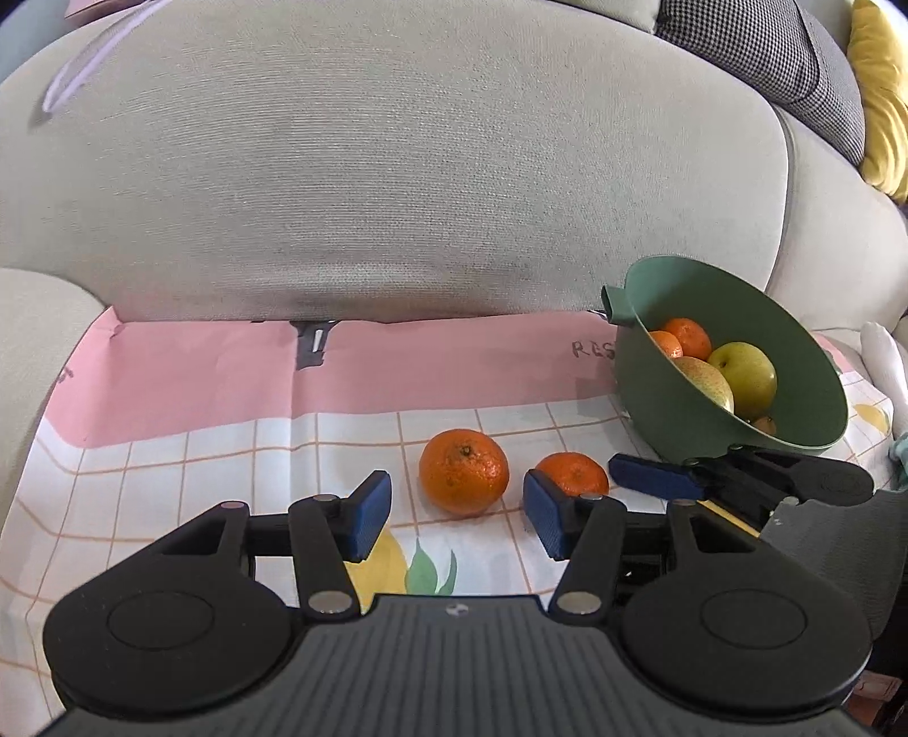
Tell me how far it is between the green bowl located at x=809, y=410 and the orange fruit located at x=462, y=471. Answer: Approximately 0.276 metres.
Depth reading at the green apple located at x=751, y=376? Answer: Approximately 0.258 metres.
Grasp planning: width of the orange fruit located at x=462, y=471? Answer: Approximately 0.045 metres.
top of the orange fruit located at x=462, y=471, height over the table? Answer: Approximately 0.035 metres.
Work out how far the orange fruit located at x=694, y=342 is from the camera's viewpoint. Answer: Approximately 0.300 metres.
